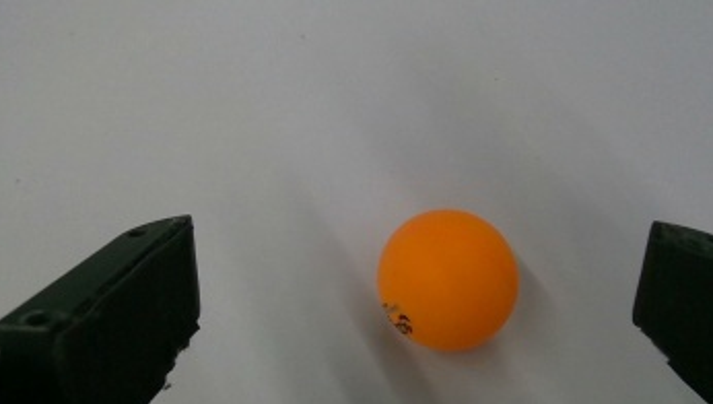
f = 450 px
The image puts the point at [139, 213] at a depth of 16.6 cm.
The direct distance between the point at [524, 351] and the point at [347, 27] works out to 14.7 cm.
Between the point at [347, 27] and the point at [242, 297], the lens is nearest to the point at [242, 297].
Relative to the camera, the point at [176, 190] sits at a depth of 16.9 cm.
The scene depth at the point at [524, 351] is 13.6 cm.
The image puts the point at [81, 46] at a depth of 20.2 cm.
The distance between the camera and the point at [256, 367] comes out to 14.1 cm.
